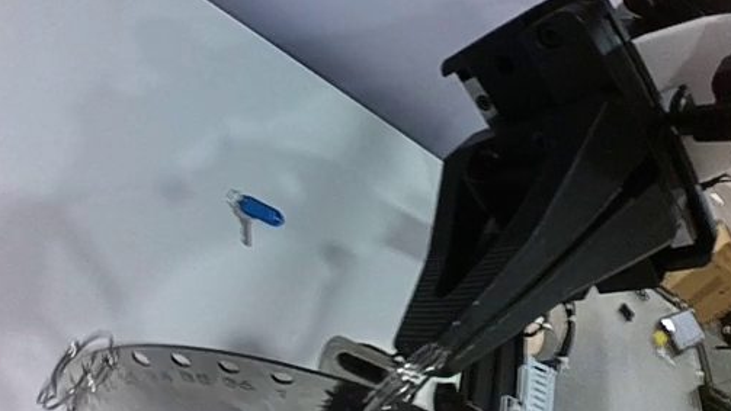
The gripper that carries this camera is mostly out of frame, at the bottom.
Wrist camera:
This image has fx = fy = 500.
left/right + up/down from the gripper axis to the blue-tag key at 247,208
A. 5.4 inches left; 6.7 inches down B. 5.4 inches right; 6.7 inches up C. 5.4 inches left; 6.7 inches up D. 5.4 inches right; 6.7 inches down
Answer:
A.
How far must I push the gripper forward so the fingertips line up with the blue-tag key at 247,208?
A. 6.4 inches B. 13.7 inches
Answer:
B.
